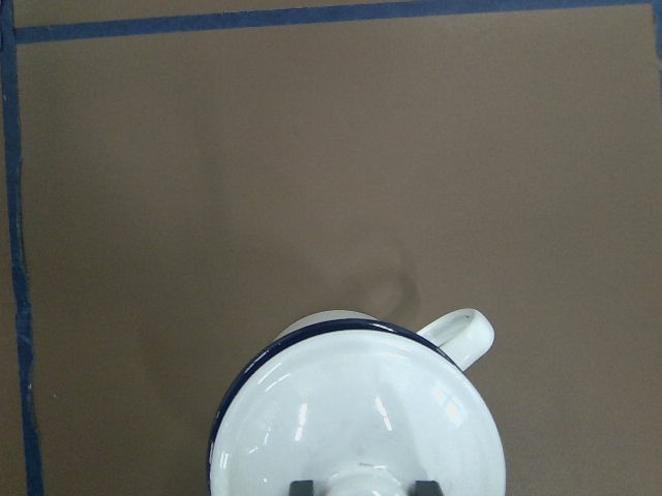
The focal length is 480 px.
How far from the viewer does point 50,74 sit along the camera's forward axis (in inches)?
11.29

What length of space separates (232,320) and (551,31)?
26.4cm

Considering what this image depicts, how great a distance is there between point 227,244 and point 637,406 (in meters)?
0.269

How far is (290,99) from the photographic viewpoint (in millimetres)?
291

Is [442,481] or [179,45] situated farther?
[179,45]

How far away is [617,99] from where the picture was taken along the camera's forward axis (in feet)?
0.975

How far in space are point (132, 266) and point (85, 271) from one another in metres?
0.028

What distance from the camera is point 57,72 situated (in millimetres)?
287

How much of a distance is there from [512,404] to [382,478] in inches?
6.27

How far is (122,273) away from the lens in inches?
11.25

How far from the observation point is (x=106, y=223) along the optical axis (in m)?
0.286

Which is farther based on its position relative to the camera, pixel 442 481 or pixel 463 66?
pixel 463 66

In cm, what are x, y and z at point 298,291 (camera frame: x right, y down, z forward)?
(-2.0, 2.5, 28.9)

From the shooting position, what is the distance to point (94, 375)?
284mm

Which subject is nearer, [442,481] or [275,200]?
[442,481]

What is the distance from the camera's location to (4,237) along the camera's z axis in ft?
0.932

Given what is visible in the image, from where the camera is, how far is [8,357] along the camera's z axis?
28.2 cm

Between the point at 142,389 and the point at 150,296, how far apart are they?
55 mm

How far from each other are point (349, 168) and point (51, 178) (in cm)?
17.8

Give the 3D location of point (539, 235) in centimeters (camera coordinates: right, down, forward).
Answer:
(12.7, -1.0, 29.4)

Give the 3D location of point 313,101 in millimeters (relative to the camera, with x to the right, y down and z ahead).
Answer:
(-11, -90, 291)
